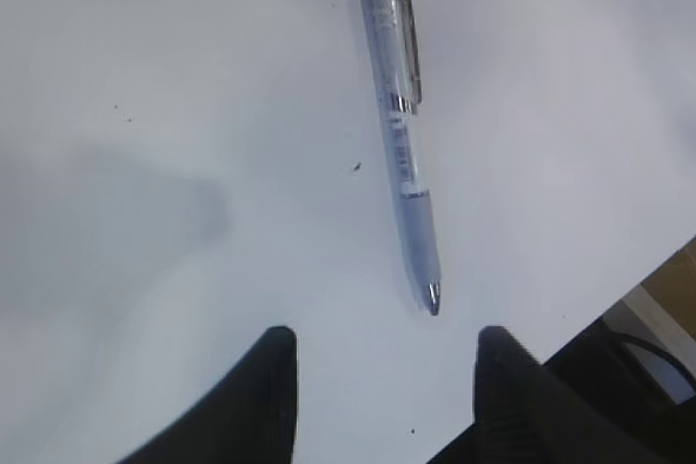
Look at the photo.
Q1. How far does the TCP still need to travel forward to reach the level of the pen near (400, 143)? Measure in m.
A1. About 0.119 m, forward only.

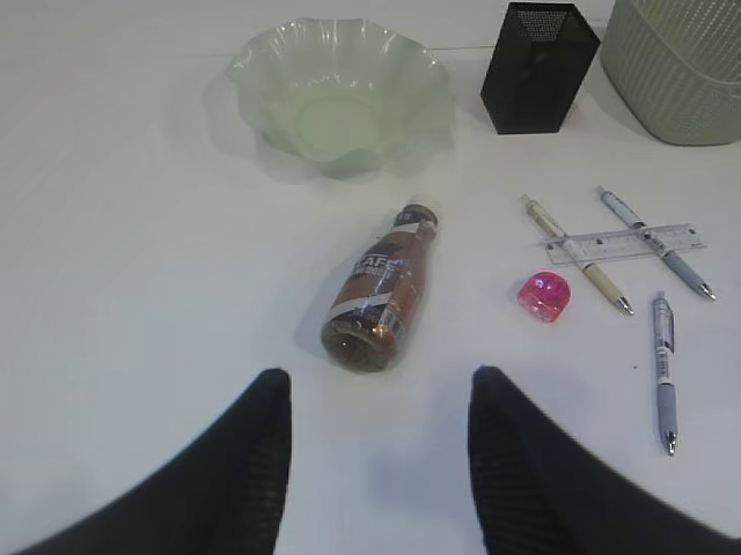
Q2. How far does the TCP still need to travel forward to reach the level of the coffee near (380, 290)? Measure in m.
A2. About 0.265 m, forward only.

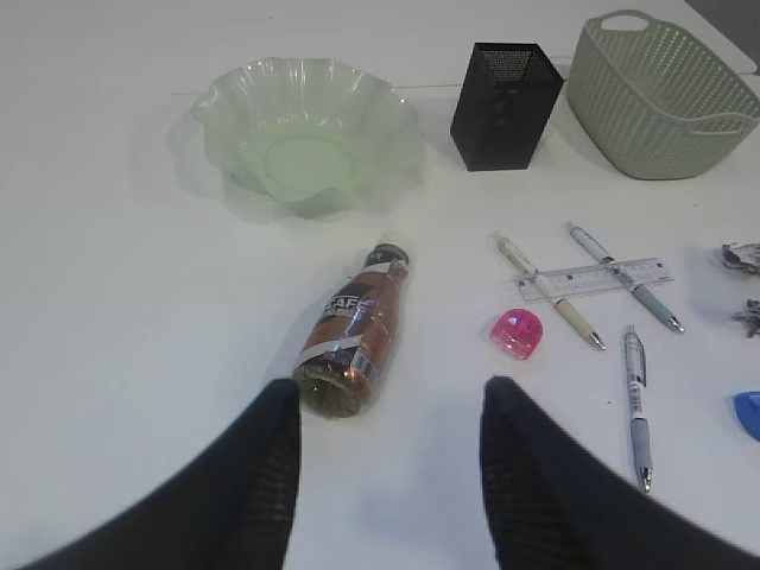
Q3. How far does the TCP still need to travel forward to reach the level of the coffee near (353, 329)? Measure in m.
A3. About 0.262 m, forward only.

